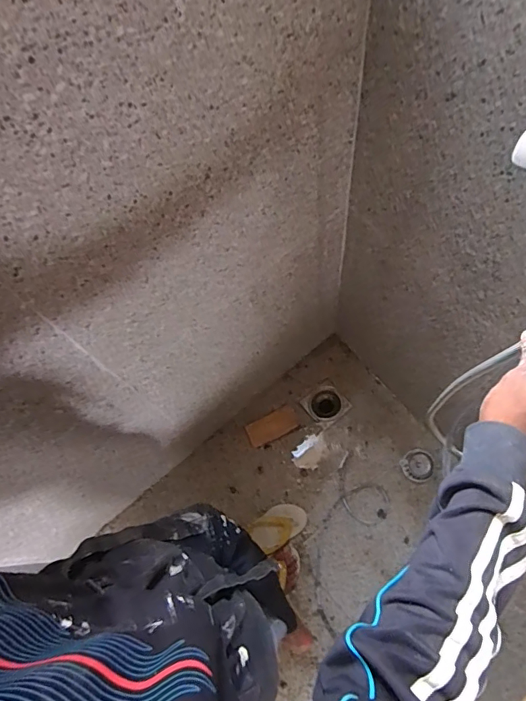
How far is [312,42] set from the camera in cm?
59.6

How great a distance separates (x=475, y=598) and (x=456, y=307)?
0.621m

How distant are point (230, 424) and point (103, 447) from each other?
47.7cm

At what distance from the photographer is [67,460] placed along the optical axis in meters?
0.894

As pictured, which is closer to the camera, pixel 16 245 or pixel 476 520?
pixel 476 520

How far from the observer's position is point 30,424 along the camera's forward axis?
28.85 inches

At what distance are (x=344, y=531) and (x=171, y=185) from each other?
1007mm

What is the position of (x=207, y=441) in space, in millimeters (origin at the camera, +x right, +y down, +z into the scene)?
(-160, 280, 1362)

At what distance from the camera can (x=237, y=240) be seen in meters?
0.771

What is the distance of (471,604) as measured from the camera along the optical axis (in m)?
0.302

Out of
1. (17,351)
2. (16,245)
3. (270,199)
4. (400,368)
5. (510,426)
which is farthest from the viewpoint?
(400,368)

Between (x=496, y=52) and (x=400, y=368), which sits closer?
(x=496, y=52)

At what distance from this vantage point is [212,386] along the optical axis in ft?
3.681

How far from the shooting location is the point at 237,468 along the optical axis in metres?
1.350

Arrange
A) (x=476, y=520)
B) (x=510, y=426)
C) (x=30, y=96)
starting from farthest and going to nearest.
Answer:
1. (x=30, y=96)
2. (x=510, y=426)
3. (x=476, y=520)

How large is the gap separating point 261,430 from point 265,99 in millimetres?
933

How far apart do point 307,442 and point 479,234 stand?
32.18 inches

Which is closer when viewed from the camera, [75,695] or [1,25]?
[75,695]

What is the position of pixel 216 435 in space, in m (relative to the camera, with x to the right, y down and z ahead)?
(-0.135, 0.263, 1.368)

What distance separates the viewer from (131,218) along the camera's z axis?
1.935 ft

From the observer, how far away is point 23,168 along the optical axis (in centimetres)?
45.8

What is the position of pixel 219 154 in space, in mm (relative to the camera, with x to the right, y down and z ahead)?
(-50, -222, 616)

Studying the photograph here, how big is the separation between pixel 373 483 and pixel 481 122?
3.129 feet
